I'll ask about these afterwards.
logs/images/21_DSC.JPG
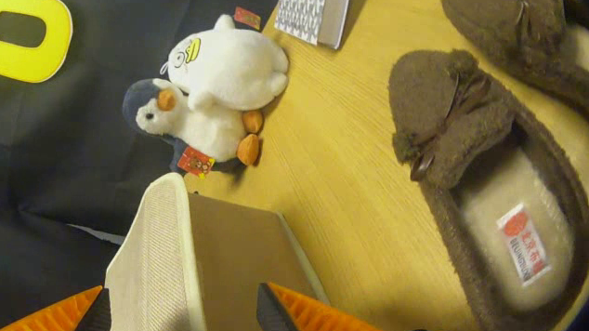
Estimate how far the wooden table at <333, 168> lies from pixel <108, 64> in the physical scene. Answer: 0.566 metres
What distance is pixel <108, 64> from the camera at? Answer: 0.551 metres
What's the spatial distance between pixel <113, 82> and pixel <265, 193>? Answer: 0.472 metres
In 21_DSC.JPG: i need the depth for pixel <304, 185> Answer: 0.387 metres
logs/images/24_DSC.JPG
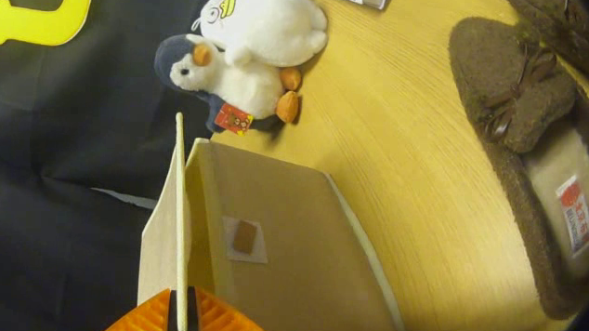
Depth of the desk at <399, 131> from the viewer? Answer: 0.314 metres
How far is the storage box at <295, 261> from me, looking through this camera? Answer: 0.218 metres
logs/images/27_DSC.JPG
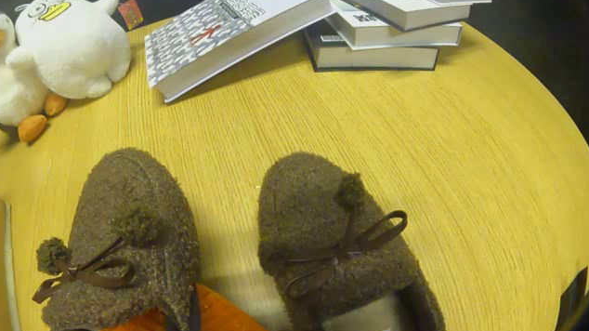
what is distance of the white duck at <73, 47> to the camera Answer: 0.275 metres
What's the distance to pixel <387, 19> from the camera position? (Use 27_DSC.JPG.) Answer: 0.290 metres
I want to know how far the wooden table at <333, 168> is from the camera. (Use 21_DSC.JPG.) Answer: 0.354 metres
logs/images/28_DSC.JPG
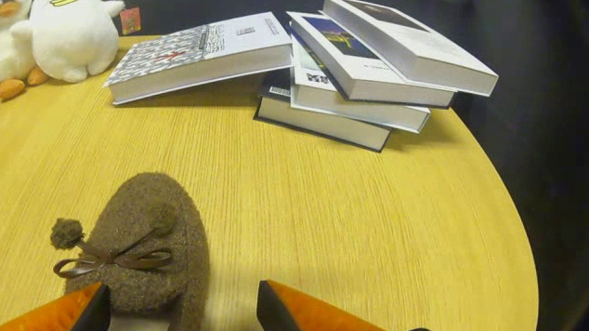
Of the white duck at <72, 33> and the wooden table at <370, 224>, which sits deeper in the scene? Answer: the white duck
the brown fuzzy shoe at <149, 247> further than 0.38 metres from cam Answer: nope
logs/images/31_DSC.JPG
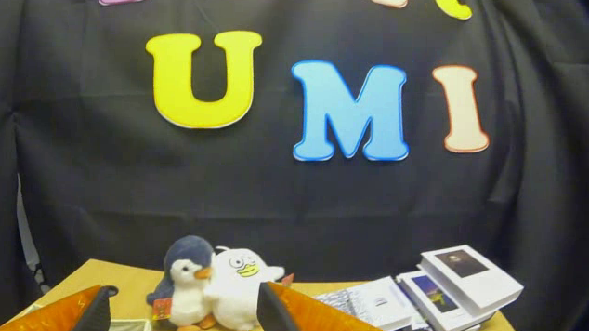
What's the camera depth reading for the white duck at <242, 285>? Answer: 0.503 metres
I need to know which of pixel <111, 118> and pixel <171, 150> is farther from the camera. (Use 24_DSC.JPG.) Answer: pixel <171, 150>
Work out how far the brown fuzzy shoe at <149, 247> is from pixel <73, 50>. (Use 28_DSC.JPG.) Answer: 0.390 metres
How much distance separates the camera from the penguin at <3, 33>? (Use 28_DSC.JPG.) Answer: 0.247 metres
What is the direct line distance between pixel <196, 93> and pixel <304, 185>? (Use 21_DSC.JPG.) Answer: 0.216 metres
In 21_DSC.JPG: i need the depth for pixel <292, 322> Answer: 0.106 metres
